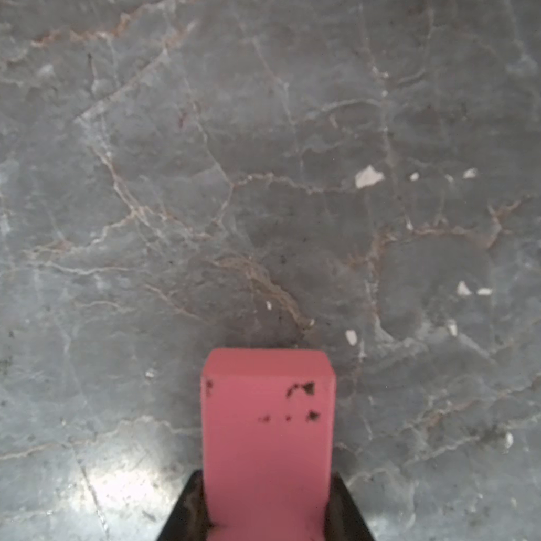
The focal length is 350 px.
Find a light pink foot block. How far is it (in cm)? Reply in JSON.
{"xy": [268, 393], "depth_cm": 8.2}
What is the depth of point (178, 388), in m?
0.096
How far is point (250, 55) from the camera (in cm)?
8.6
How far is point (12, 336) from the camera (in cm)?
9.3
